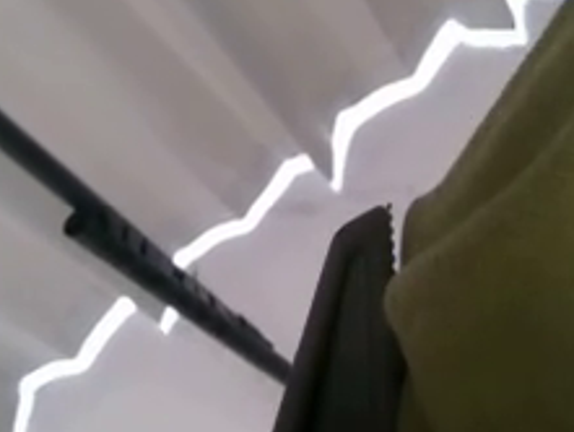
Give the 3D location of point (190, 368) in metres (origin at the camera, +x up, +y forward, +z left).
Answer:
(-0.273, 1.506, 0.169)

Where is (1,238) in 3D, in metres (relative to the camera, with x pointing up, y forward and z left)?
(-0.038, 1.430, 0.475)

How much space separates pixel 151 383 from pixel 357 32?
0.728 meters

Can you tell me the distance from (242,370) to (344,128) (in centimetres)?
49.1

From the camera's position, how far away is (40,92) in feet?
4.360

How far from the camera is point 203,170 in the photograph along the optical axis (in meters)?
1.544

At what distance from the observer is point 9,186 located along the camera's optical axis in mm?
1367

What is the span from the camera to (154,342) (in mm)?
1583

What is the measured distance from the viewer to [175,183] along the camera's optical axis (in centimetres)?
154.0

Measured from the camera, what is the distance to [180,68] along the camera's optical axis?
1.402 metres

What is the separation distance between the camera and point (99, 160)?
1.450 metres

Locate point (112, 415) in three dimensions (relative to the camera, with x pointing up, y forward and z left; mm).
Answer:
(-365, 1541, 316)

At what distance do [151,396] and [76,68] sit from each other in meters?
0.588

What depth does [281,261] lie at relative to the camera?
1530 mm

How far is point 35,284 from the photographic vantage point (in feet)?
4.990
